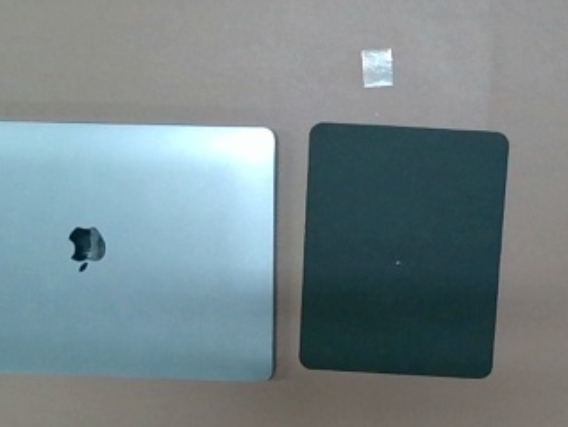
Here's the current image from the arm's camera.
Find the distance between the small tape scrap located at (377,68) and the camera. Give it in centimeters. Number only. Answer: 56.3
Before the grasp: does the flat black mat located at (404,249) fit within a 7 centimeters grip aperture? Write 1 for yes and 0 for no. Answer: 0
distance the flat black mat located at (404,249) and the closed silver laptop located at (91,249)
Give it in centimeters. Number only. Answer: 25.9
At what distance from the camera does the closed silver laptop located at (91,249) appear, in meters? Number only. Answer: 0.572
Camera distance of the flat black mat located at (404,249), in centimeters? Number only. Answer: 57.5
